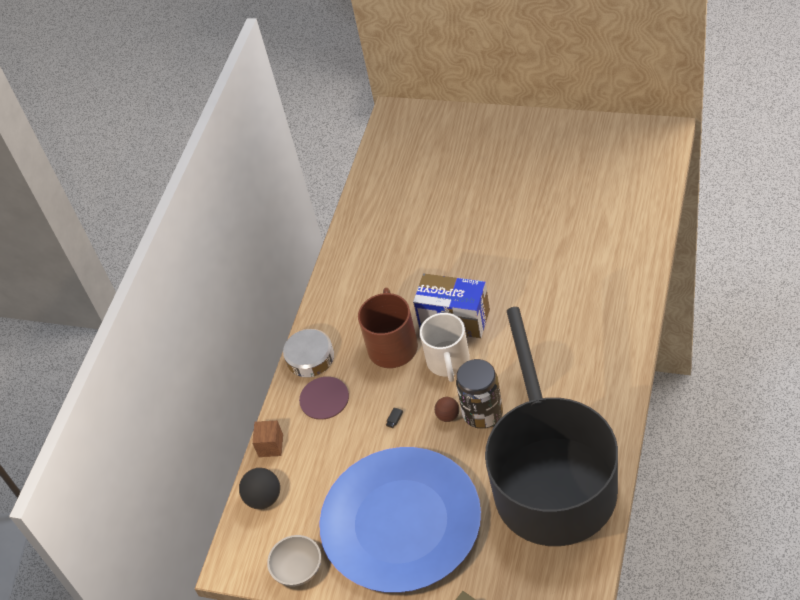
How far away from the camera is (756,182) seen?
3.526 meters

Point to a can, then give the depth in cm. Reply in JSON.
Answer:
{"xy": [308, 353], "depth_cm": 225.6}

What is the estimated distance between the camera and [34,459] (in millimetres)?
3317

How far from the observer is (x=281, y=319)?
294.2cm

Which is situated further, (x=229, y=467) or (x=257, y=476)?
(x=229, y=467)

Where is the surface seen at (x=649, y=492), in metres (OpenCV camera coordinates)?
(0.572, 0.441, 3.001)

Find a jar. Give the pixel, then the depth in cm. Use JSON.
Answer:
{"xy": [479, 393], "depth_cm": 206.8}

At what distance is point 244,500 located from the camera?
82.12 inches

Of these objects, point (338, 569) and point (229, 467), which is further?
point (229, 467)

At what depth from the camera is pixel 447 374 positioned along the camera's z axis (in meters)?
2.220

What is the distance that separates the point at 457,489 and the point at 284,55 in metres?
2.374

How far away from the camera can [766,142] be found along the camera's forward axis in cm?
360.9

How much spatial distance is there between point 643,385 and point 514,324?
9.71 inches

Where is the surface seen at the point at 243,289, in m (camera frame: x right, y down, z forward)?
(-0.324, -0.022, 2.710)

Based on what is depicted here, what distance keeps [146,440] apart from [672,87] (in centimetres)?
117.3

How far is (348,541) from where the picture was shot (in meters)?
2.049

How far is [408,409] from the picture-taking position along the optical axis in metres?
2.196

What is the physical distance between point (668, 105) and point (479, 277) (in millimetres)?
521

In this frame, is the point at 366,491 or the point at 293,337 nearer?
the point at 366,491
